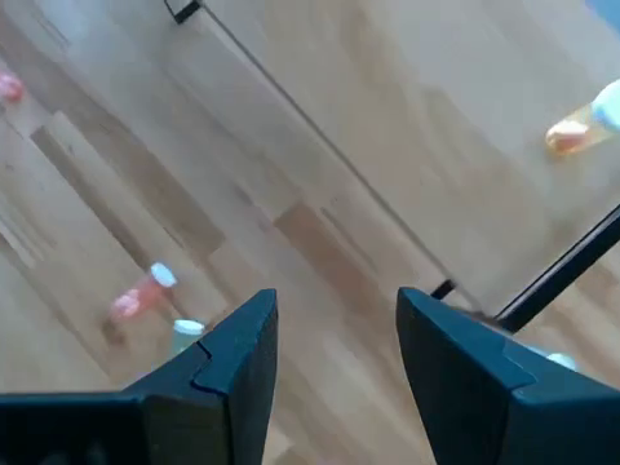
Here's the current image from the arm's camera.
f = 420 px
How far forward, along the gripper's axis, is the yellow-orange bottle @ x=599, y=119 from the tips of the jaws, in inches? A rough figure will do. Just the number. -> 5
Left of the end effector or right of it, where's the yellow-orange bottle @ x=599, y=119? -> right
